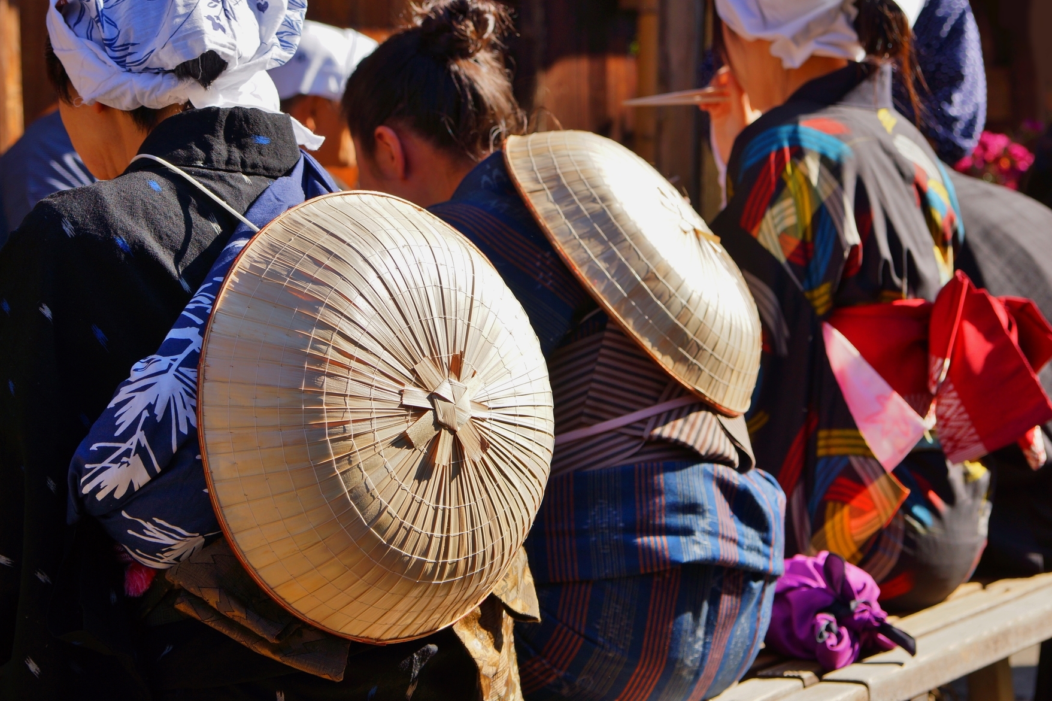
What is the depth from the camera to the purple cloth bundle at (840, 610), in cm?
414.5
